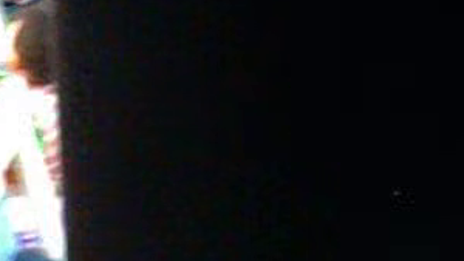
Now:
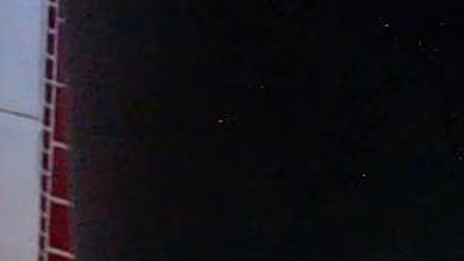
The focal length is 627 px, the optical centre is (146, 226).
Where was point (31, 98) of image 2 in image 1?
out of view
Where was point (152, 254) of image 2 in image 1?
moved
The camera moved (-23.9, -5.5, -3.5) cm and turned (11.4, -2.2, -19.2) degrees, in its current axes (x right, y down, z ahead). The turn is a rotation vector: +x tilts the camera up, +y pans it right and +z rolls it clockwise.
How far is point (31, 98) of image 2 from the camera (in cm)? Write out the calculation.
Match in image 1: out of view, so can't triangulate
Depth by eye ≈ 51.3 cm
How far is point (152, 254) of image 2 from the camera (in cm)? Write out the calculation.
Match in image 1: it moved, so can't triangulate
Depth by eye ≈ 5.1 cm
